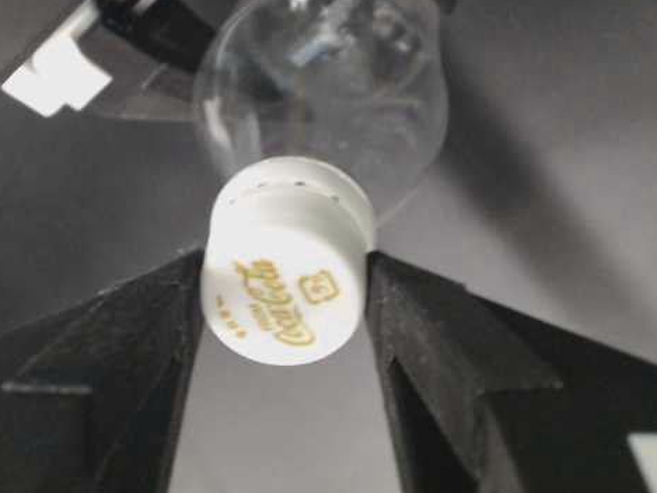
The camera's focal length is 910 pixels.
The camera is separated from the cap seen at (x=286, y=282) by 15.3 cm.
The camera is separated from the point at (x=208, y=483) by 46.5 cm.
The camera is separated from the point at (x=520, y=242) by 36.6 cm.
